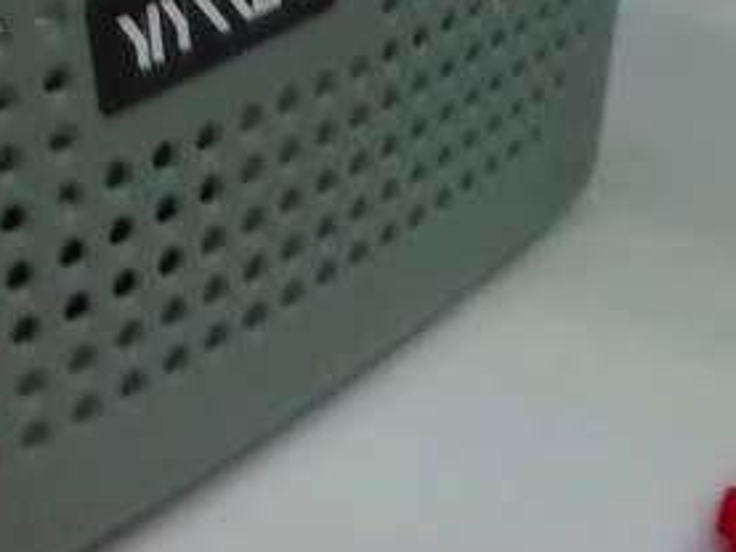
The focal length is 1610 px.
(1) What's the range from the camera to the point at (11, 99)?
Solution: around 0.243 metres
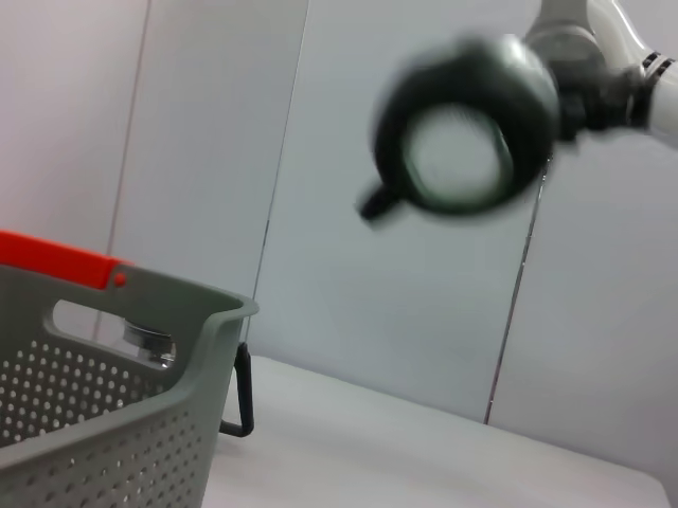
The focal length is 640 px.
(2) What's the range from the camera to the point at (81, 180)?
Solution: around 0.602 metres
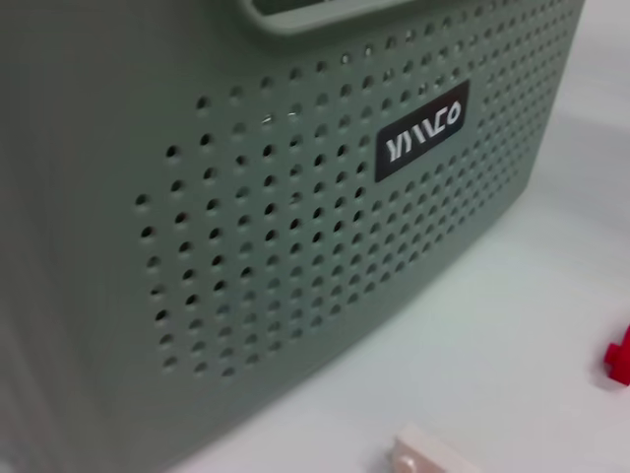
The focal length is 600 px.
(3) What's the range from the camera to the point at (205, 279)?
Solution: around 0.181 metres
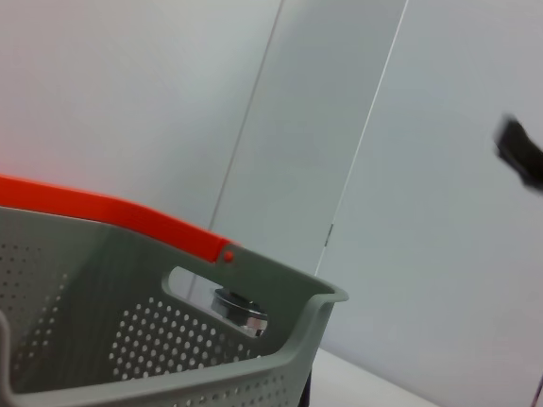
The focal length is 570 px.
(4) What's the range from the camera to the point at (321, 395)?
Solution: around 0.778 metres
